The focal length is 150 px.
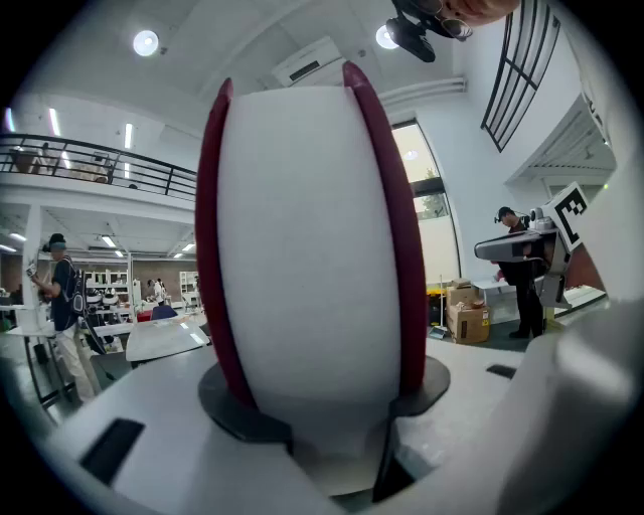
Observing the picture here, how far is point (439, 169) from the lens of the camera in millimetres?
2390

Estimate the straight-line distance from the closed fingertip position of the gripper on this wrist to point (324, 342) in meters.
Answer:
0.030

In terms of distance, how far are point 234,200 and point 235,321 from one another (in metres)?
0.075

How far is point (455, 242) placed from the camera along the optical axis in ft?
7.730

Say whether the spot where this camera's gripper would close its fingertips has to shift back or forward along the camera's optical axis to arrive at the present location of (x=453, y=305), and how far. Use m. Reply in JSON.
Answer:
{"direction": "forward", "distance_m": 1.719}

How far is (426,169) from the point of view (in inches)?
104.14

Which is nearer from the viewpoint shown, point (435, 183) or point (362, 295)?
point (362, 295)

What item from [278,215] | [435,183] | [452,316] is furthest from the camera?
[435,183]

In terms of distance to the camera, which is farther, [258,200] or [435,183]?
[435,183]

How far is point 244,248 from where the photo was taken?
0.081 meters

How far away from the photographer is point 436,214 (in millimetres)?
2832

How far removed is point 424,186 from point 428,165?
59.1 centimetres

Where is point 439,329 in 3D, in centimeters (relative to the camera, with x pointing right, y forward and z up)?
(179.4, 190.0, -114.9)

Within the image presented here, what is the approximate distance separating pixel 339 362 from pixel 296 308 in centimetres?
4.5

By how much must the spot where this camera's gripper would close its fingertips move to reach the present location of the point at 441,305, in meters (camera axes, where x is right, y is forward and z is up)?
(1.841, 1.881, -0.728)

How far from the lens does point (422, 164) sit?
8.787 ft

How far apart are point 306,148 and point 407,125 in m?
4.607

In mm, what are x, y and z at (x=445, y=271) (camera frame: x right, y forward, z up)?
(2325, 2461, -292)

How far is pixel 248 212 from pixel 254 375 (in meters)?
0.108

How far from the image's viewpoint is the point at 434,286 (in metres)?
2.553

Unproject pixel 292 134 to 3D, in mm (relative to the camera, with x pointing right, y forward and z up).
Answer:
(-20, 81, 78)

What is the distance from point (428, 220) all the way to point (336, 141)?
3349mm

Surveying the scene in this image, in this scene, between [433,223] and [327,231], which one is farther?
[433,223]

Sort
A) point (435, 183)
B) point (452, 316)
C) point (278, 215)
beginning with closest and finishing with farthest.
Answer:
point (278, 215)
point (452, 316)
point (435, 183)

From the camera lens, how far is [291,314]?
0.265 ft

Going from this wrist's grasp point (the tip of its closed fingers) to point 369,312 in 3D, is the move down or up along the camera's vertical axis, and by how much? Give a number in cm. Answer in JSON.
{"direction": "up", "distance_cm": 2.1}

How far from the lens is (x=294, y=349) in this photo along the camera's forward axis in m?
0.082
